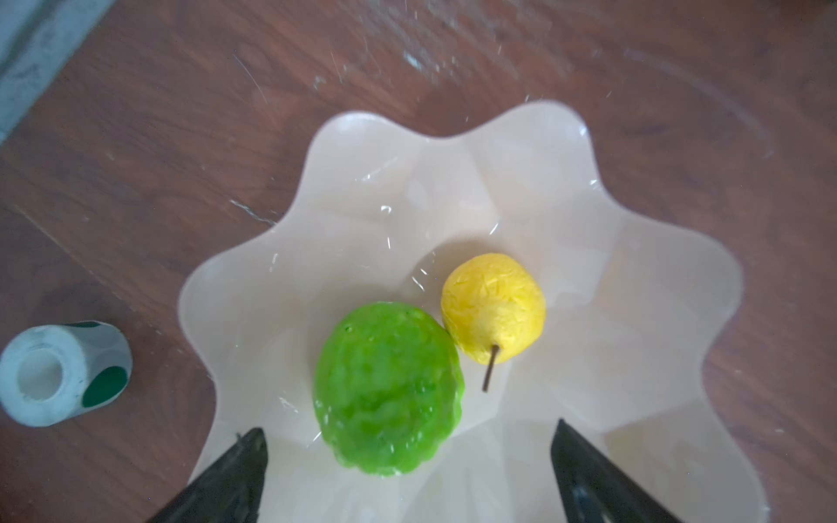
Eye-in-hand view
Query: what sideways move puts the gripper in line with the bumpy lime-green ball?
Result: Left by 0.8 cm
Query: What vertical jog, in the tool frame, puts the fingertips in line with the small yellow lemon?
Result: Up by 1.3 cm
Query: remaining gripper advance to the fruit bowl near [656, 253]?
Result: About 6.3 cm
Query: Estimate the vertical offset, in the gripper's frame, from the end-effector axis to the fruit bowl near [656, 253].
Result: Up by 3.4 cm
